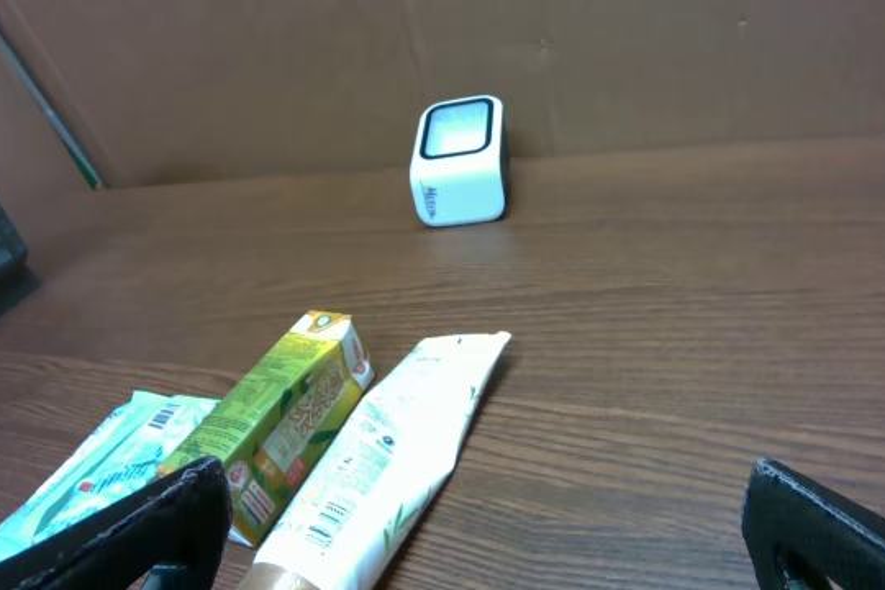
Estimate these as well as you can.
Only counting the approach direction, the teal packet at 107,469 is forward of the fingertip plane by 17 centimeters.
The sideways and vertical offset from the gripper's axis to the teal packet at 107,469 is 23 centimeters left and 16 centimeters down.
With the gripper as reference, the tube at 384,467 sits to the left.
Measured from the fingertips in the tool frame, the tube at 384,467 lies 5 centimeters left, 12 centimeters down and 14 centimeters forward.
